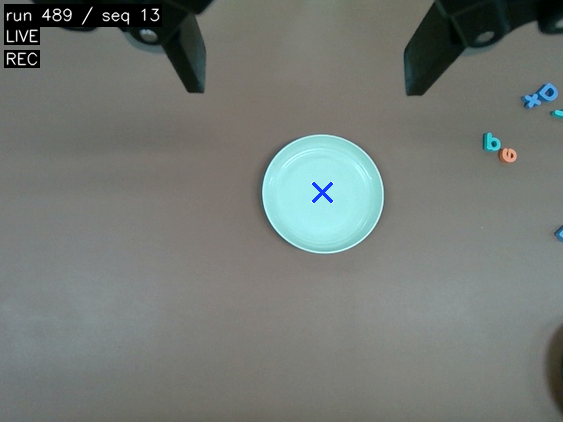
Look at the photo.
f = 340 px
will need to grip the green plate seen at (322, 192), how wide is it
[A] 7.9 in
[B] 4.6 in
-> [A] 7.9 in
